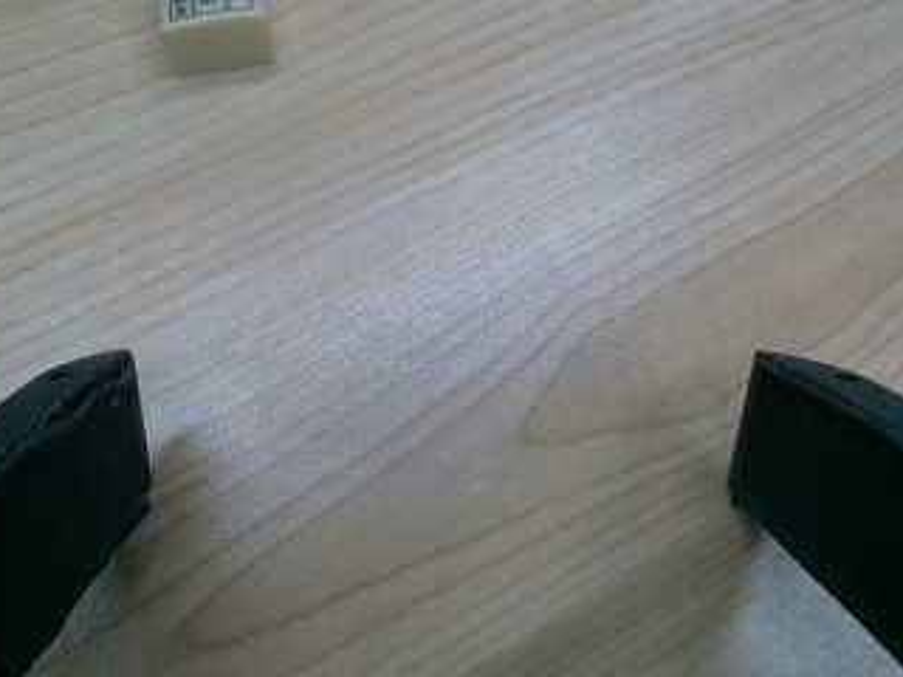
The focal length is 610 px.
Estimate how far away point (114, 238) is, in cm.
11.8
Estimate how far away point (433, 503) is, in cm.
9.6
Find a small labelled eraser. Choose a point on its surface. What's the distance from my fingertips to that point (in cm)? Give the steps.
Where the fingertips would meet: pixel (430, 379), depth ≈ 11.4 cm
Small labelled eraser: pixel (218, 38), depth ≈ 13.1 cm
Forward = object depth - fingertip depth = 13.1 - 11.4 = 1.7 cm
Right of the fingertips ≈ -4.4 cm
Down from the fingertips ≈ -7.2 cm
Straight-line distance = sqrt(forward^2 + right^2 + down^2) = sqrt(1.7^2 + (-4.4)^2 + (-7.2)^2) = 8.6 cm
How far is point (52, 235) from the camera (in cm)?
11.8
